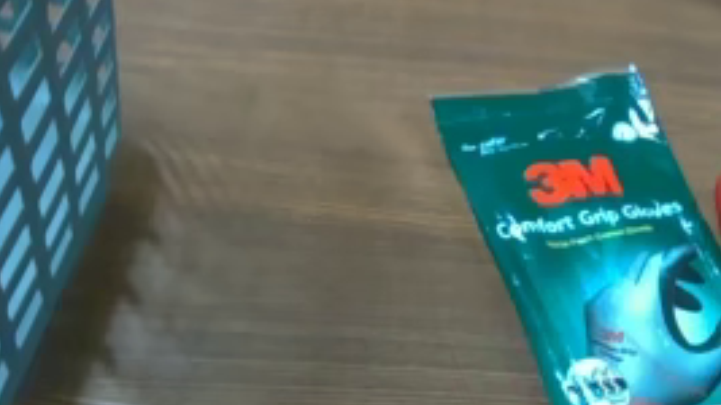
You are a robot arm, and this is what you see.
**Question:** Estimate depth: the point at x=325, y=387. I need it in millimeters. Reply in plain English.
**Answer:** From the look of it, the point at x=325, y=387 is 423 millimetres from the camera.

**Question:** Next, the distance between the point at x=325, y=387 and the point at x=371, y=101. I need it in millimeters. Reply in plain English.
**Answer:** The direct distance between the point at x=325, y=387 and the point at x=371, y=101 works out to 198 millimetres.

**Question:** Distance, the point at x=463, y=52 to the point at x=93, y=168, in millimeters? Reply in plain English.
**Answer:** The distance from the point at x=463, y=52 to the point at x=93, y=168 is 263 millimetres.

**Question:** Which one is closer to the lens, the point at x=463, y=52 or the point at x=9, y=184, in this image? Reply in plain English.
**Answer:** Checking the point at x=463, y=52 against the point at x=9, y=184, the one with less depth is the point at x=9, y=184.

**Question:** Tell me the distance from the viewpoint to the point at x=93, y=168. I need it in millimeters. Reply in plain English.
**Answer:** Along the camera's viewing axis, the point at x=93, y=168 is 426 millimetres out.

**Question:** Figure out the depth difference between the point at x=371, y=101 and the closer point at x=503, y=238
I need it in millimeters. Reply in plain English.
**Answer:** The distance from the camera to the point at x=371, y=101 exceeds that to the point at x=503, y=238 by 84 millimetres.

